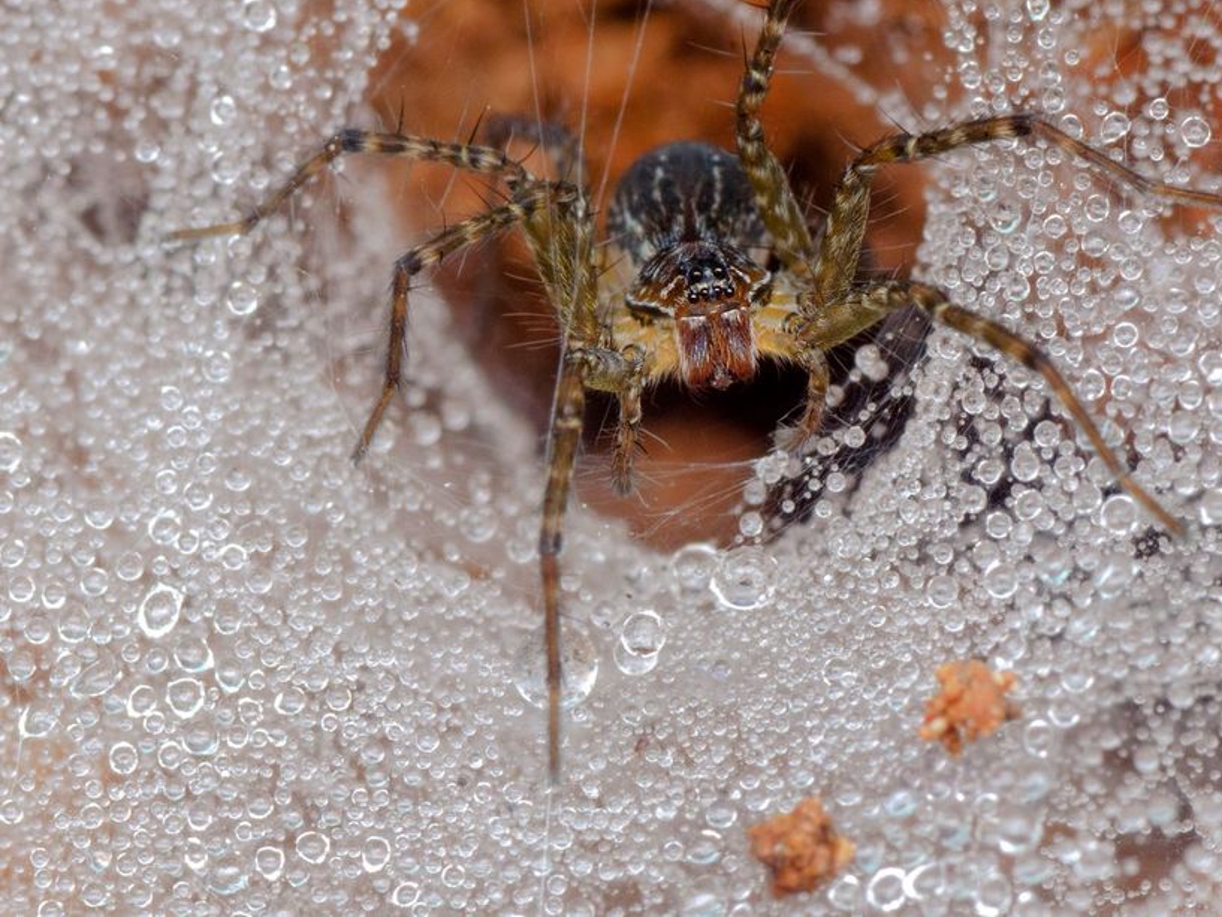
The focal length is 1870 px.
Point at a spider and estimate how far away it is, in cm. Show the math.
Position in the image: (708, 267)
Edge pixels: (171, 234), (1221, 195)
Span in the image = sqrt((1221 - 171)^2 + (234 - 195)^2) = 1051 px
Real span ≈ 2.2 cm
Depth = focal length * real span / span in the image = 1870 * 2.2 / 1051 = 3.9 cm
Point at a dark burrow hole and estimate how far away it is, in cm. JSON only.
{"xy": [652, 108], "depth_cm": 4.5}
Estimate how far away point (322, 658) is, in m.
0.036
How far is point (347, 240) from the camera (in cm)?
4.0
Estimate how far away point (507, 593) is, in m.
0.037
